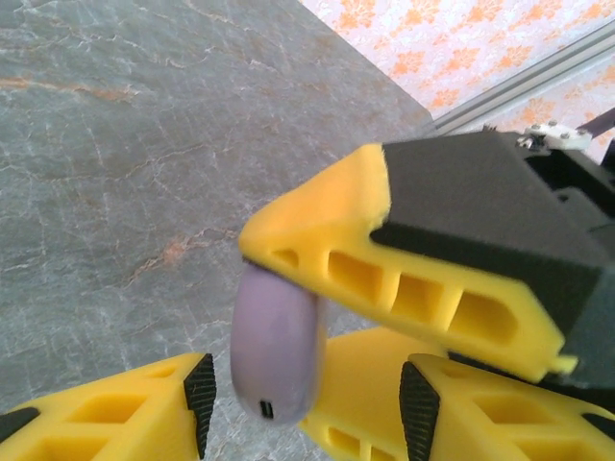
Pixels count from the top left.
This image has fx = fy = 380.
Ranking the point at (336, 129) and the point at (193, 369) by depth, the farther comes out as the point at (336, 129).
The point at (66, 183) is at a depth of eighteen centimetres.
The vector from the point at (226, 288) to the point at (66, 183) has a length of ten centimetres.
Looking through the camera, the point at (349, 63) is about fifty-one centimetres away.
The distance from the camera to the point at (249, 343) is eight centimetres.
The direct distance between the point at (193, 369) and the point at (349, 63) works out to fifty-one centimetres.
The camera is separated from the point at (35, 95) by nineteen centimetres.
